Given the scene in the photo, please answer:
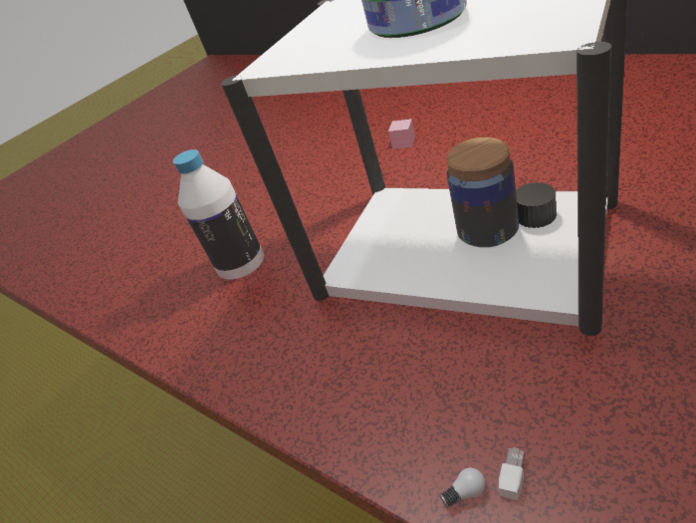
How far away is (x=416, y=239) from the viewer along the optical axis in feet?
2.057

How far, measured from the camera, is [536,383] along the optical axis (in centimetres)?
46.2

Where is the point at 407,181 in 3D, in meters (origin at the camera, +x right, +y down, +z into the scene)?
(0.083, -0.111, 0.755)

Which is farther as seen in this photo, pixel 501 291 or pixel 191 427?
pixel 191 427

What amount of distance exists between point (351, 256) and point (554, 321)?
238 mm

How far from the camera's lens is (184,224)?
0.829 meters

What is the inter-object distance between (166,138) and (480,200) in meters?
0.784

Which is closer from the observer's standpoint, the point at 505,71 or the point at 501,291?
the point at 505,71

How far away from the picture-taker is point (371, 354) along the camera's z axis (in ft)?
1.760

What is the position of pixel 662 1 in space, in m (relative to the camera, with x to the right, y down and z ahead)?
(0.469, -0.387, 0.792)

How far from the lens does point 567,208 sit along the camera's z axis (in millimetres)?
597

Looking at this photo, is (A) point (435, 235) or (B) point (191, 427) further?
(B) point (191, 427)

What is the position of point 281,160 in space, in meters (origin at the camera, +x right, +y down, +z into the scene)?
(-0.110, -0.167, 0.905)

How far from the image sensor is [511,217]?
561 mm

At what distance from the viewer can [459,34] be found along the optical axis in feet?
1.337

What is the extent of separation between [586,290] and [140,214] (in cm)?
70.1

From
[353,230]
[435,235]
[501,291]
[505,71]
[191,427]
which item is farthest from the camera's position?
[191,427]

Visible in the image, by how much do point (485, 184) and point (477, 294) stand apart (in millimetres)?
108

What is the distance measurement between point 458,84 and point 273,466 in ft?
3.452

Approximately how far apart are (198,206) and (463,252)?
301mm

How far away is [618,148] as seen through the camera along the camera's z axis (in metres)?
0.555

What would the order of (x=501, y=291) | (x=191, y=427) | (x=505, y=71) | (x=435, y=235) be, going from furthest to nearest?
(x=191, y=427), (x=435, y=235), (x=501, y=291), (x=505, y=71)

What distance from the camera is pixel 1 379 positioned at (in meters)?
2.026
